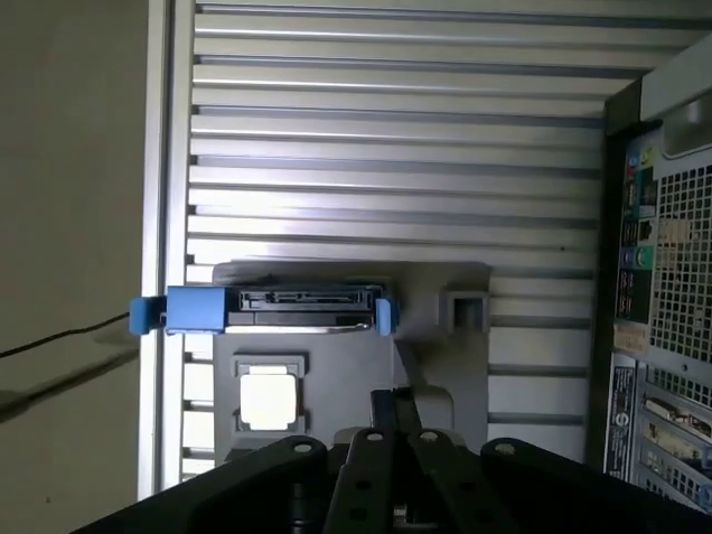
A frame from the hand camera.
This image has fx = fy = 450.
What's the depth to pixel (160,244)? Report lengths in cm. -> Its depth is about 35.4 cm.
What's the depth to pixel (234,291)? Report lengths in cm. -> Its depth is about 20.0 cm.
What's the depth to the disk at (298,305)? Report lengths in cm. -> Its depth is about 19.8 cm.
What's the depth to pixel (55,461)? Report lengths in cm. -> Its depth is about 118.0 cm.
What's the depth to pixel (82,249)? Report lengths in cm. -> Its depth is about 117.7 cm.
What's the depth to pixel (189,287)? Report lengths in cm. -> Its depth is about 19.7 cm.
